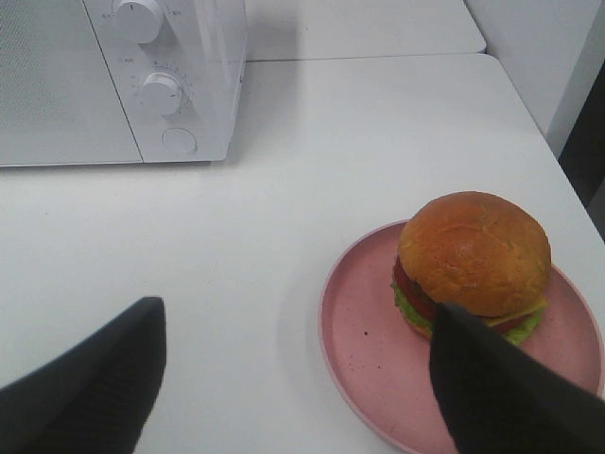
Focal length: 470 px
(1) Estimate, in the real 3D scene, the distance from the pink round plate seen at column 369, row 351 to point column 571, row 235.
Solution: 22.9cm.
(2) Estimate the camera's range to point column 327, row 59.
Solution: 68.9cm.
(3) Estimate the camera's range to the pink round plate seen at column 369, row 351.
Solution: 37.2cm.
